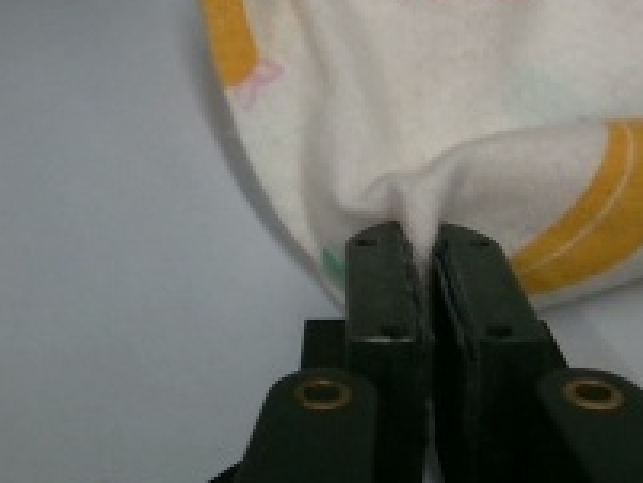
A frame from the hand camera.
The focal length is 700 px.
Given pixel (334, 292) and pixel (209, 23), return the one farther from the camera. Looks like pixel (209, 23).
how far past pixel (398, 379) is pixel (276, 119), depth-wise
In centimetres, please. Roughly 4.3 cm.
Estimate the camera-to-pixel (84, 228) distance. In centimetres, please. 12.9 cm, roughly.
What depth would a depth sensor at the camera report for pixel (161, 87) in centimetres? 14.4 cm or so.
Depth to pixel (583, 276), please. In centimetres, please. 9.5 cm from the camera.
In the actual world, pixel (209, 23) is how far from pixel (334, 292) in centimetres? About 6.4 cm, straight-line.
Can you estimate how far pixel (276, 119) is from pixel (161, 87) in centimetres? 3.7 cm or so.
